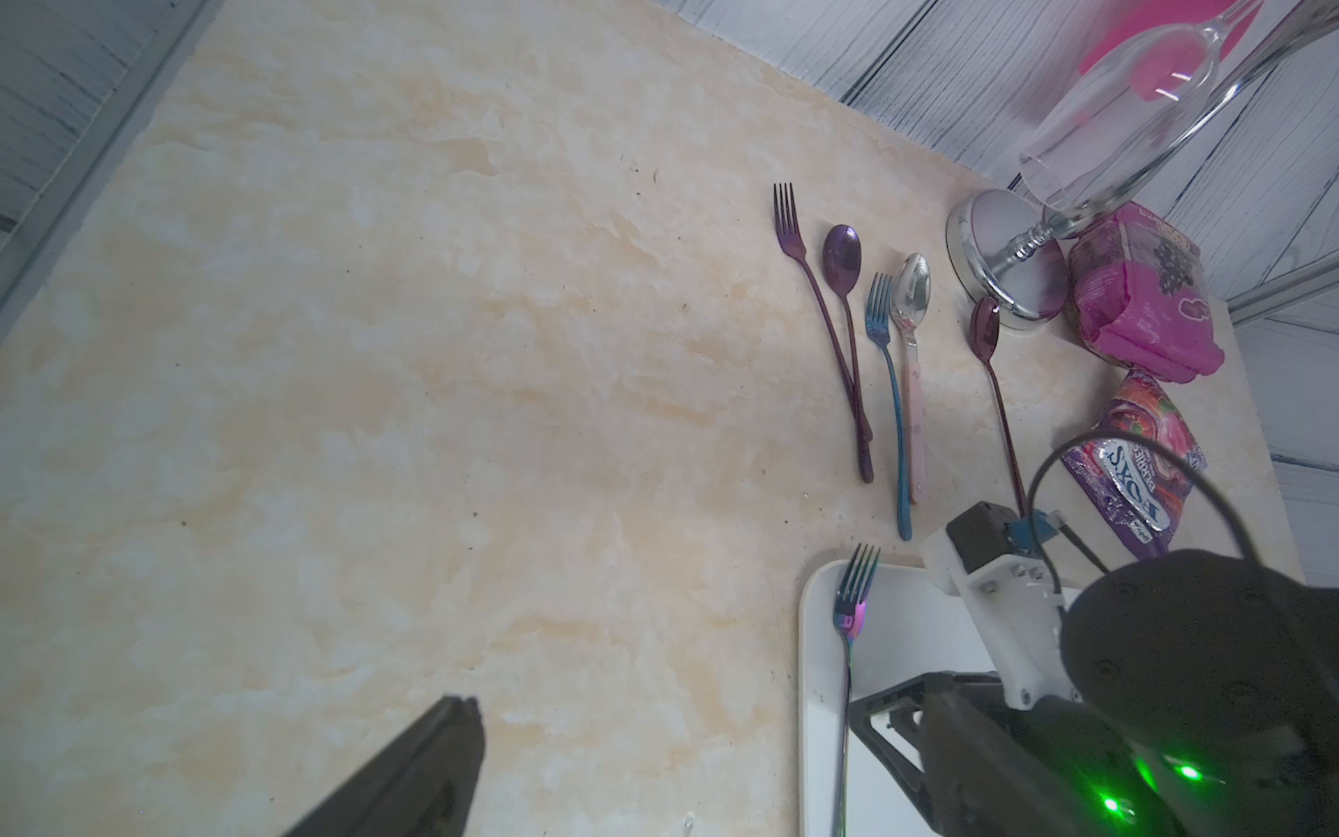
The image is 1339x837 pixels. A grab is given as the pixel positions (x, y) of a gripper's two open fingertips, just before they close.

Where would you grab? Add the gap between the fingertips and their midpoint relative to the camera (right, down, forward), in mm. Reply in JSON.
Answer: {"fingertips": [[810, 255], [864, 273]], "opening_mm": 54, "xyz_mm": [133, -130, 391]}

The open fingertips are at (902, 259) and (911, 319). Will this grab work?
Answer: No

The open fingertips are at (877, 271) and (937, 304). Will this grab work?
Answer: Yes

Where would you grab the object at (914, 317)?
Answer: [[875, 273], [937, 306]]

